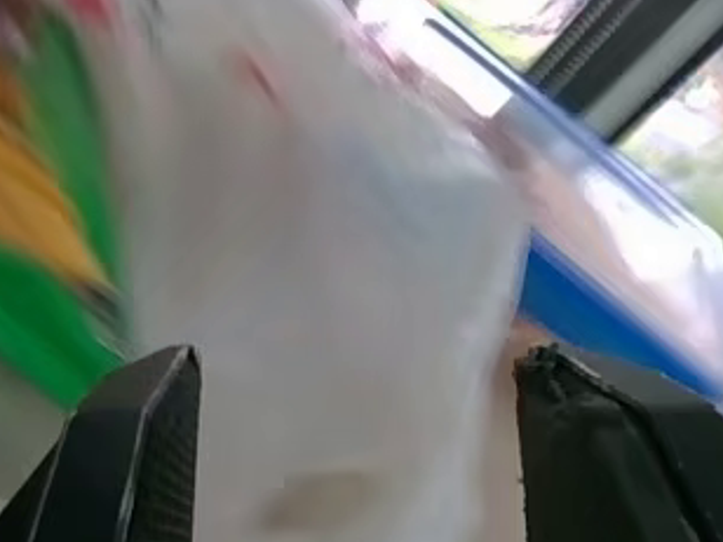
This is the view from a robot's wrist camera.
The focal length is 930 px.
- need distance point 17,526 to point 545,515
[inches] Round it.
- Best guess: 2 inches.
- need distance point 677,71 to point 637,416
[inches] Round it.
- Best guess: 35 inches.
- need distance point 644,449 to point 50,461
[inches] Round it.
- Best guess: 2 inches.
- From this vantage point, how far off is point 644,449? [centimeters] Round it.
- Estimated at 7 centimeters.
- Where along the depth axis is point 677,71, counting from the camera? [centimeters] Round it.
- It's 90 centimeters away.
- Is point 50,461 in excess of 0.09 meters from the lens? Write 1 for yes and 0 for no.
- 0
